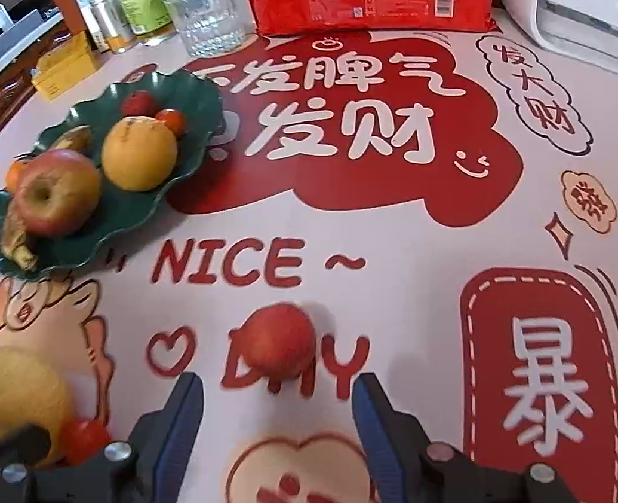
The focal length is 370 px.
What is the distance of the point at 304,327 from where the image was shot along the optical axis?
151 millimetres

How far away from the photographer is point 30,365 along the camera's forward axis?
133mm

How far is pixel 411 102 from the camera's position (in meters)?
0.28

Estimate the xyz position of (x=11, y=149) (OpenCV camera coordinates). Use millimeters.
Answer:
(-412, -157, 373)

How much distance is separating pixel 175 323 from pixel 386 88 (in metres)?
0.25

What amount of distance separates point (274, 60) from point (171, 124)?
0.495 feet

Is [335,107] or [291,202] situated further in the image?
[335,107]

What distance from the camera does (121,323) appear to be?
0.631 ft

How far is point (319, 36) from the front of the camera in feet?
1.22

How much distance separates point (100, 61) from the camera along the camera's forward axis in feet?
1.57

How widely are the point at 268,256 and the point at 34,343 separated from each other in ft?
0.57

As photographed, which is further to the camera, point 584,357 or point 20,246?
point 20,246

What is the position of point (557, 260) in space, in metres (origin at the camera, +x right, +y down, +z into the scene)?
(0.148, 0.002, 0.181)

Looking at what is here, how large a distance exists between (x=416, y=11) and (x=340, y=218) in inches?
11.91

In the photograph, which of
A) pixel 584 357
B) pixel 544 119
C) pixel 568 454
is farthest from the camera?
pixel 544 119

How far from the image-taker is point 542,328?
160 mm

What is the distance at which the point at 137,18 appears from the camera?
1.365ft

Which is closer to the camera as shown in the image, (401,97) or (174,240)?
(174,240)

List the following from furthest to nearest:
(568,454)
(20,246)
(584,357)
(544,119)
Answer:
(544,119) > (20,246) > (584,357) > (568,454)

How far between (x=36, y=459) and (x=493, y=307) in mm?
234

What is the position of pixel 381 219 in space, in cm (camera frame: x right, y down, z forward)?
(4.3, -1.9, 21.1)

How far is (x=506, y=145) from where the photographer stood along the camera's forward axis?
23.7 cm

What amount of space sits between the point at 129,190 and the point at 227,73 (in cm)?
18.9
